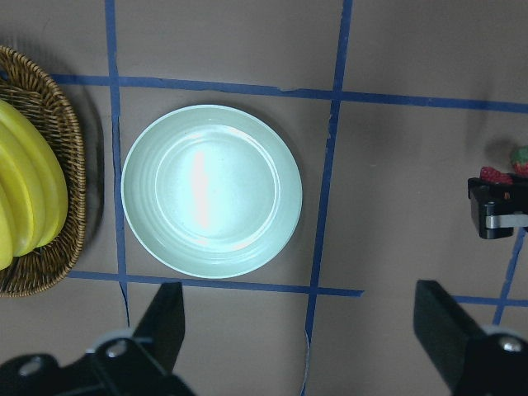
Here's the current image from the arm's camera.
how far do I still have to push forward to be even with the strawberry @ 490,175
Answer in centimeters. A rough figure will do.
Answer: about 22 cm
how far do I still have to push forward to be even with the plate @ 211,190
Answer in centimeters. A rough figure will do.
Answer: about 28 cm
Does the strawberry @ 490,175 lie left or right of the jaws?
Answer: right
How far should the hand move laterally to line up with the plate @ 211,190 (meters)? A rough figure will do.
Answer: 0.08 m to the left
